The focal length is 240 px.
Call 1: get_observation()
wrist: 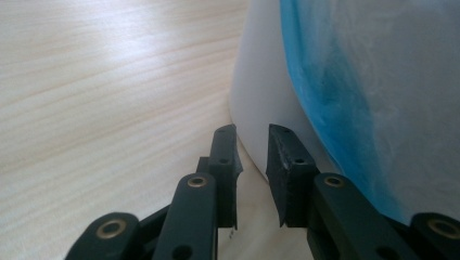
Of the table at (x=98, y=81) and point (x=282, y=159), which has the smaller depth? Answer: Point (x=282, y=159).
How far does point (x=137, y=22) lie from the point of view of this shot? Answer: Around 0.203 m.
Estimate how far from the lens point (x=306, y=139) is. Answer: Around 0.095 m.
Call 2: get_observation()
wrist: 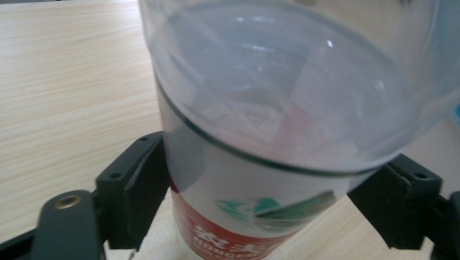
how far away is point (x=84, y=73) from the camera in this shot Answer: Around 0.230 m.
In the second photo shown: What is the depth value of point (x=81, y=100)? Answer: Around 0.207 m.
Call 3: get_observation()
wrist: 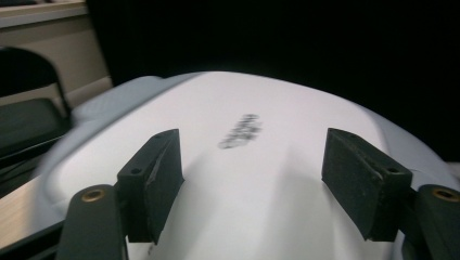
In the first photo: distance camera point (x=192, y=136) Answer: Around 0.150 m.
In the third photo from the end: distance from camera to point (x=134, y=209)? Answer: Around 0.119 m.
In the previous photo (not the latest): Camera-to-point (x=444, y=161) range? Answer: Around 0.216 m.
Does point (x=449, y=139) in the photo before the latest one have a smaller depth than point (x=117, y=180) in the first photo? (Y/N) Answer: N.
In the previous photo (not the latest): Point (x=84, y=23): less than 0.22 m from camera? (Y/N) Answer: N.
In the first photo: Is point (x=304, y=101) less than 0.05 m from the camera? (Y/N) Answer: N.
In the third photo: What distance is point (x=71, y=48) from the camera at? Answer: Around 1.376 m.
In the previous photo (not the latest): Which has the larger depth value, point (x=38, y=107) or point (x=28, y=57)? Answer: Point (x=28, y=57).
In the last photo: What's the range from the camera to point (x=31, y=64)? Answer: Around 0.730 m.
